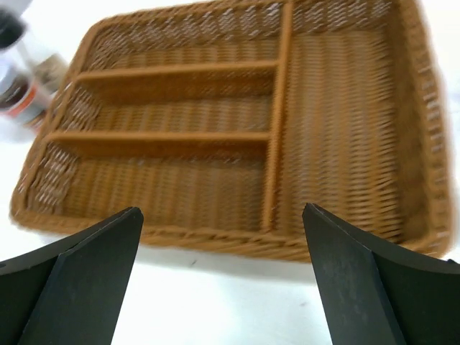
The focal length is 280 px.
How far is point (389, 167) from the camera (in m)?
0.262
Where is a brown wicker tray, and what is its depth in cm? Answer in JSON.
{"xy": [216, 122], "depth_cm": 33.1}
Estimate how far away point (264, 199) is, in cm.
22.3
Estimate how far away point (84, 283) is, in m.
0.092
